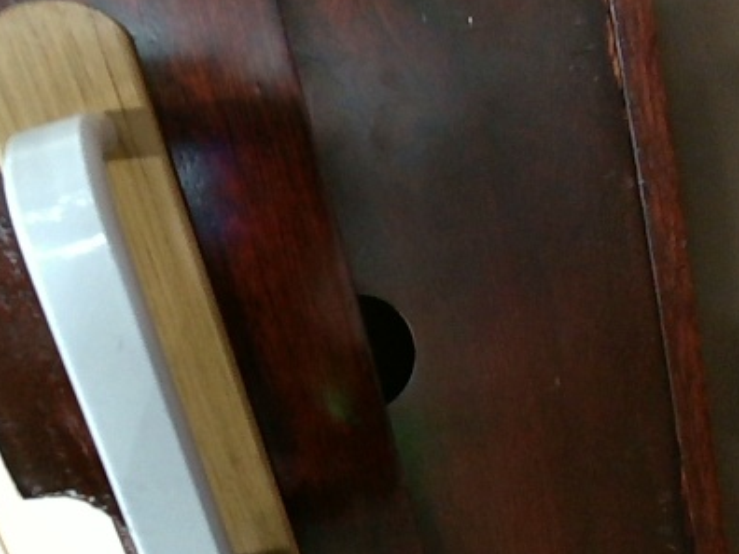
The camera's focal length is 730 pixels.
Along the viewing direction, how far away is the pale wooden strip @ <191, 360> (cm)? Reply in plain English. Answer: The pale wooden strip @ <191, 360> has a depth from the camera of 13.0 centimeters.
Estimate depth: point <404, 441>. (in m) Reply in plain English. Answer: The range from the camera to point <404, 441> is 0.246 meters.
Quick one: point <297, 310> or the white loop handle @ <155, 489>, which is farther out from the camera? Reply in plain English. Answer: When the white loop handle @ <155, 489> and point <297, 310> are compared by camera distance, the farther is point <297, 310>.
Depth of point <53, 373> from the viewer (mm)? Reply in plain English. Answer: The distance between the lens and point <53, 373> is 141 millimeters.
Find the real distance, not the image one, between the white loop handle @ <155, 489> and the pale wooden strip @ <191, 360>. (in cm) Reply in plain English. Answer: The straight-line distance between the white loop handle @ <155, 489> and the pale wooden strip @ <191, 360> is 2.6 centimeters.
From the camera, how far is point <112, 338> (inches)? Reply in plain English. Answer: The depth of point <112, 338> is 4.1 inches.
